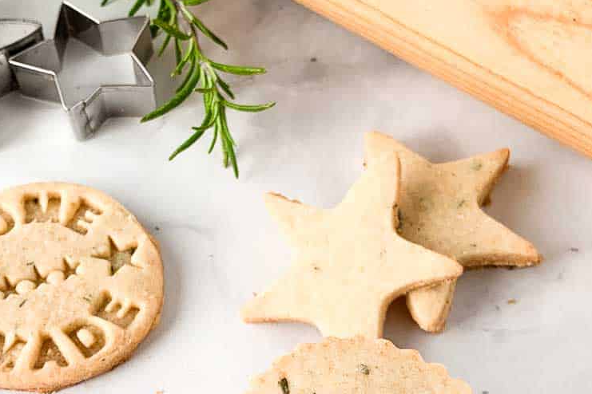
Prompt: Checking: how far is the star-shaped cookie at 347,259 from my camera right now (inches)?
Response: Approximately 19.7in

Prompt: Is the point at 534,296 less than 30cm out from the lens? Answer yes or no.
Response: No

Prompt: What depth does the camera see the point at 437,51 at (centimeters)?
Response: Approximately 52.0cm

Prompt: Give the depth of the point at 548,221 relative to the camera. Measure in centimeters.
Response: Approximately 52.3cm

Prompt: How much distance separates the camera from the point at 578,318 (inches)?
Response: Approximately 19.8in

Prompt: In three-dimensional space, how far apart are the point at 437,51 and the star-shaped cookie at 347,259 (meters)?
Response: Approximately 0.069m

